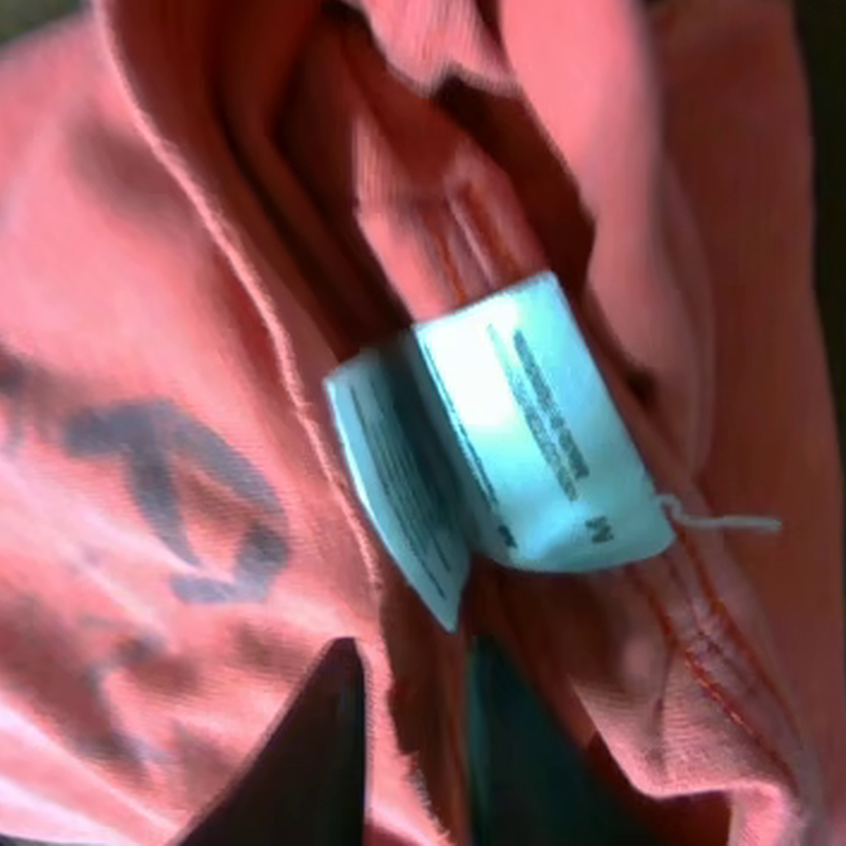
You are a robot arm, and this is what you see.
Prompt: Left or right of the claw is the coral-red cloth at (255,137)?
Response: left

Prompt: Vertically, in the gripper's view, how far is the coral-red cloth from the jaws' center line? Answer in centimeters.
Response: 6 up

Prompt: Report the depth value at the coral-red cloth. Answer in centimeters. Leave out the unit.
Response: 10

